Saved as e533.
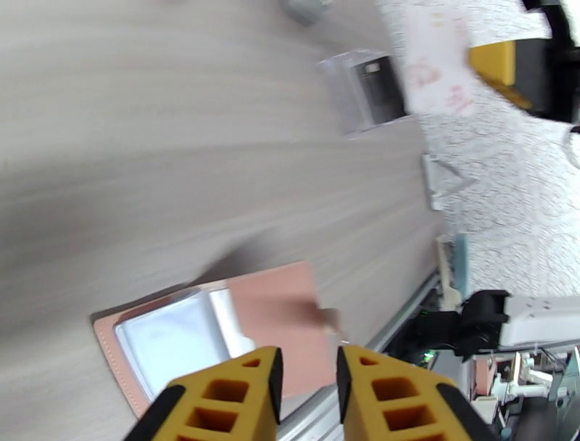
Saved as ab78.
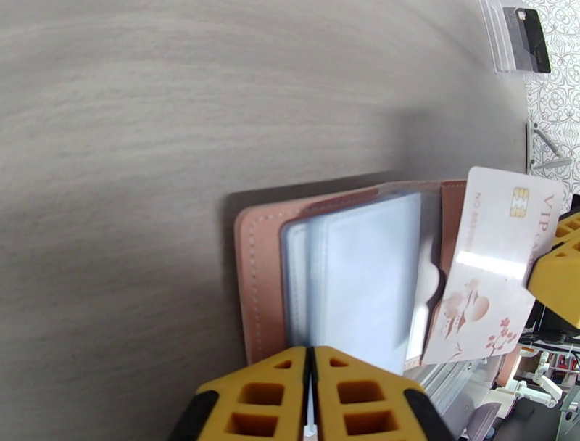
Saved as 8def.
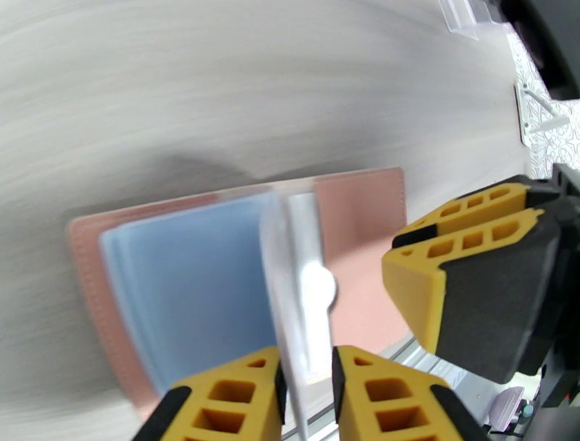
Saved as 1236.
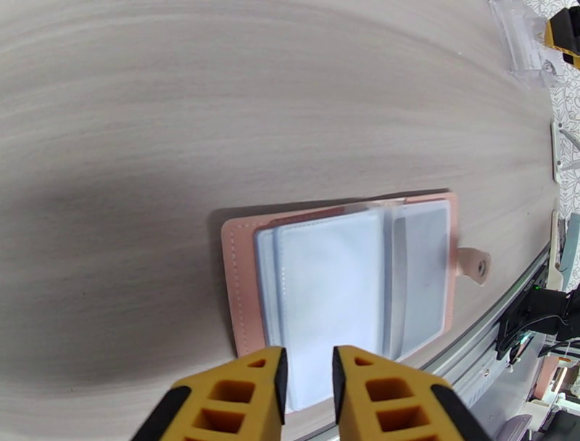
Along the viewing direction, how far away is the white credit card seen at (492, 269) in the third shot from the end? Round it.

roughly 10 cm

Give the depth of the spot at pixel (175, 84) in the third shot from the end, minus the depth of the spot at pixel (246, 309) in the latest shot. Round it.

-6 cm

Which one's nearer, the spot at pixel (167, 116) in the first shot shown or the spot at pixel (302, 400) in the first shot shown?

the spot at pixel (167, 116) in the first shot shown

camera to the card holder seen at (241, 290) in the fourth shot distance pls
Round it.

roughly 12 cm

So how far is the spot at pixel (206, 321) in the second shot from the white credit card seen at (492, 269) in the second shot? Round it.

roughly 10 cm

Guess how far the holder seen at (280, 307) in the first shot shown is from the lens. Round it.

roughly 21 cm

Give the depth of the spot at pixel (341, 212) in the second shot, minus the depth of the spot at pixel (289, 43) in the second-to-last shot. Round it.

-4 cm

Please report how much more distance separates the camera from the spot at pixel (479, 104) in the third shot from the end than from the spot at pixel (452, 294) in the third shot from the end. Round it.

roughly 10 cm

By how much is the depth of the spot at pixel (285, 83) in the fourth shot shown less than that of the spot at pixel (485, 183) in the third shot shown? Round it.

15 cm

